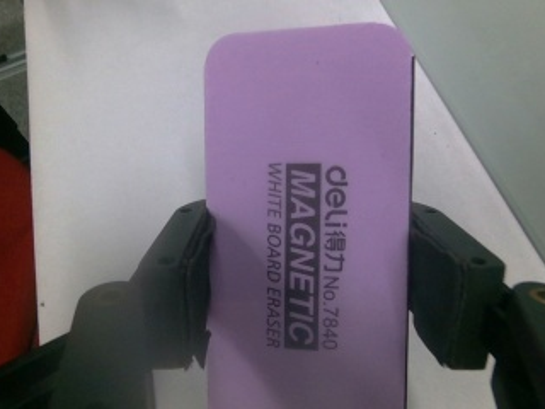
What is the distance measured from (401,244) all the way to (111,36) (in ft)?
0.68

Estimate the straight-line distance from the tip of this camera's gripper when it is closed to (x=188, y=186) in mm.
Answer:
75

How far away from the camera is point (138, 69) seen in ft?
0.66

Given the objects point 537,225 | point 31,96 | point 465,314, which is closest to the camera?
point 465,314

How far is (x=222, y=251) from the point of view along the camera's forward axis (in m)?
0.09

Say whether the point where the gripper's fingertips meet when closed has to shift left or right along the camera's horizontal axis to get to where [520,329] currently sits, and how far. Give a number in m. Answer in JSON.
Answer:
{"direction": "right", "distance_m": 0.031}

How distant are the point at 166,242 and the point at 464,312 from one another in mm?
60

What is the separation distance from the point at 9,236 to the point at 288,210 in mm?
268

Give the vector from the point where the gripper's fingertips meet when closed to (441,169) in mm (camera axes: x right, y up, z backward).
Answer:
(65, 21, -47)

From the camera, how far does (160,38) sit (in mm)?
208

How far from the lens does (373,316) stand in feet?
0.26

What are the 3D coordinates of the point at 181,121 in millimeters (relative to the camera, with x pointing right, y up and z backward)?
(-45, 41, -184)

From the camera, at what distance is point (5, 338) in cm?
23.1

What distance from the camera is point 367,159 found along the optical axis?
0.08 m

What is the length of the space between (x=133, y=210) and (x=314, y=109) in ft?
0.38

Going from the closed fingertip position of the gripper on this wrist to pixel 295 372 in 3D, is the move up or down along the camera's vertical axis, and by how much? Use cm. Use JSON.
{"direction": "down", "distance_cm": 3.0}

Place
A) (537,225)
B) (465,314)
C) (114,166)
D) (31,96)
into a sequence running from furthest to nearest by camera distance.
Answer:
1. (31,96)
2. (114,166)
3. (537,225)
4. (465,314)

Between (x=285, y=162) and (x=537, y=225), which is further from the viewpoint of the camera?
(x=537, y=225)

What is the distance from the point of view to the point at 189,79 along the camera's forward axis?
7.65 inches

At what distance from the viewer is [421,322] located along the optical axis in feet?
0.26

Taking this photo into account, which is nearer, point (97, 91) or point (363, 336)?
point (363, 336)

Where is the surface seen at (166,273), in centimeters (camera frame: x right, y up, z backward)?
(-2.0, -1.3, -6.9)

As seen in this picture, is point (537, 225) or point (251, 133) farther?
point (537, 225)

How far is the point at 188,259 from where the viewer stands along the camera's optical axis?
0.238ft

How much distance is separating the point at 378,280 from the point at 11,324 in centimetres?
25.4

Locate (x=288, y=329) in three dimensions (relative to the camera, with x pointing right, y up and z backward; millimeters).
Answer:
(4, -28, -81)

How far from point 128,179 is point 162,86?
0.06 metres
